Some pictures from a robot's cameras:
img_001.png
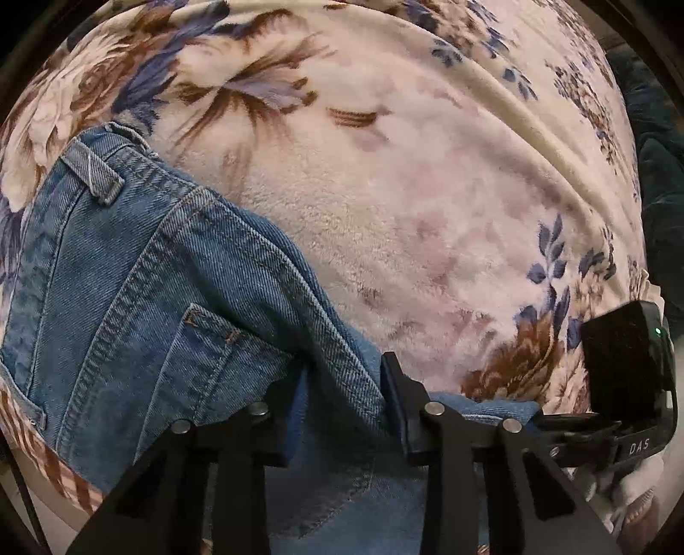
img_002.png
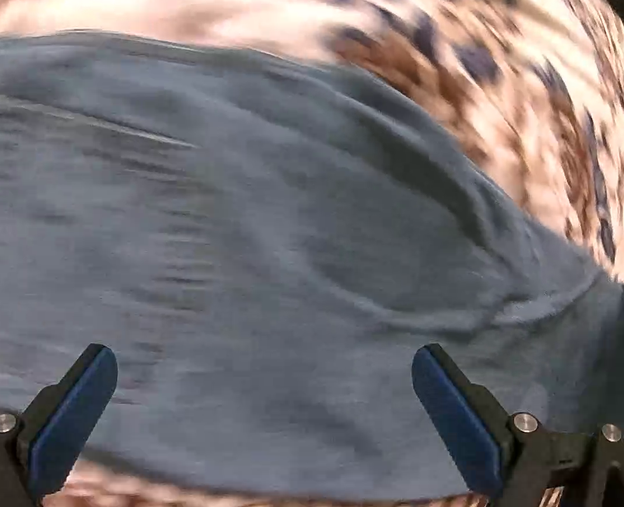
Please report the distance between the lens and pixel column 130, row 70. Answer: 15.7 cm
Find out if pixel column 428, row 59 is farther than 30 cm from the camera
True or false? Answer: false
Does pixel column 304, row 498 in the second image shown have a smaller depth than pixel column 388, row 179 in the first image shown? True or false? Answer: false
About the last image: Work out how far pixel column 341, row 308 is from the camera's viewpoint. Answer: 19.7 cm
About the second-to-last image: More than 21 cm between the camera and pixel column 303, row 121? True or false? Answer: false
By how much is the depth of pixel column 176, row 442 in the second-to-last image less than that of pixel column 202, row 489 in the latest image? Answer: 12.1 cm
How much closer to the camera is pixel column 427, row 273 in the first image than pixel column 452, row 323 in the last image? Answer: 6.0 cm
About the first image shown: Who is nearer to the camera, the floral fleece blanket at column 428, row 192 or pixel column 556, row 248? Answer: the floral fleece blanket at column 428, row 192
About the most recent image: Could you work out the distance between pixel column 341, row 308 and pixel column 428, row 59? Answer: 18.1 cm
